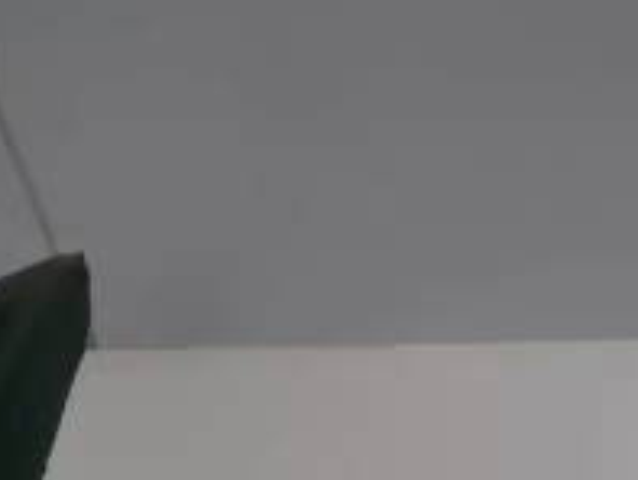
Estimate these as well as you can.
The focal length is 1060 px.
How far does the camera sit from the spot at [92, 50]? I'd say 446 millimeters.
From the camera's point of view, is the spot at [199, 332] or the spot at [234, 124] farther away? It would be the spot at [199, 332].
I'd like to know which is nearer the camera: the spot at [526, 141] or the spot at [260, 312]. That would be the spot at [526, 141].
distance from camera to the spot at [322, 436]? It's 475 millimeters away.
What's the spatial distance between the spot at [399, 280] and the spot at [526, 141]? Looks like 94 millimeters.
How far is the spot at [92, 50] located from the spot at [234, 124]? That's roughly 64 millimeters.
